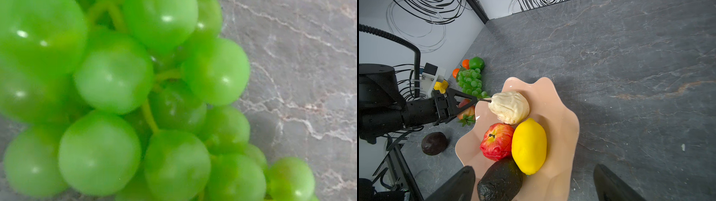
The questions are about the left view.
How wide does the hand have to open to take the grapes near 105,53 (metres)?
0.016
For this image, determine the depth of the grapes near 105,53. Report lengths in metres.
0.064
